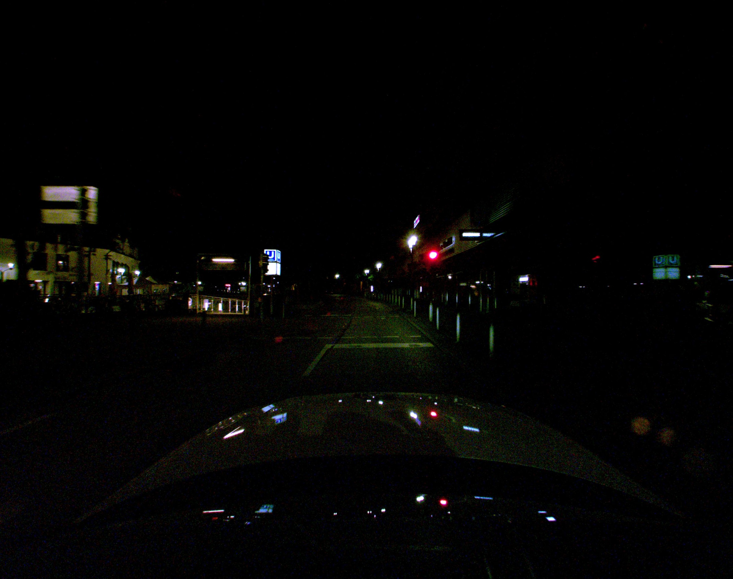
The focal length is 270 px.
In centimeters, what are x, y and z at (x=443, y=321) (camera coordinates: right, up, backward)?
(309, -142, -1181)

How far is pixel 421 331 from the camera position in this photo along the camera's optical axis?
9.50 m

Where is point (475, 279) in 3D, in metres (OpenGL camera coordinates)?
(6.21, 0.52, -16.39)

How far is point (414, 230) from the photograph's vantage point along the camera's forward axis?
1135 inches

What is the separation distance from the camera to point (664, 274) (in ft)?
20.2

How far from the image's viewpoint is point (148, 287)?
39.1 metres

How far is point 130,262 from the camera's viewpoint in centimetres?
5076

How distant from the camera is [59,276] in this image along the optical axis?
32.5 m

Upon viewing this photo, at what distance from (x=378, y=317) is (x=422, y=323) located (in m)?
3.28

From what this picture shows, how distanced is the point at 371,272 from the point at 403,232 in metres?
20.4

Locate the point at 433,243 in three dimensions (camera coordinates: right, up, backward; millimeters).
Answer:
(4517, 3181, -19910)

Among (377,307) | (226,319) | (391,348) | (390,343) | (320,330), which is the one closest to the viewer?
(391,348)

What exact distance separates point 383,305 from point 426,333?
15.6 m

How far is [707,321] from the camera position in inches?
210

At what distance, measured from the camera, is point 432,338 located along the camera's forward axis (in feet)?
26.6

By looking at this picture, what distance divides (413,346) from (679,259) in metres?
6.16

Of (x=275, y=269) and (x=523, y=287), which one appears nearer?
(x=523, y=287)

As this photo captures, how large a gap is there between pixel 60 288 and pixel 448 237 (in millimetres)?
47874

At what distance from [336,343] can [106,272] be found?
45285 millimetres

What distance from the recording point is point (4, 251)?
95.2ft

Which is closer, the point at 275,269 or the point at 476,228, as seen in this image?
the point at 476,228

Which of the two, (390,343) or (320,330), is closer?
(390,343)

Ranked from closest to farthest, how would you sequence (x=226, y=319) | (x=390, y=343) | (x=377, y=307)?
(x=390, y=343) → (x=226, y=319) → (x=377, y=307)
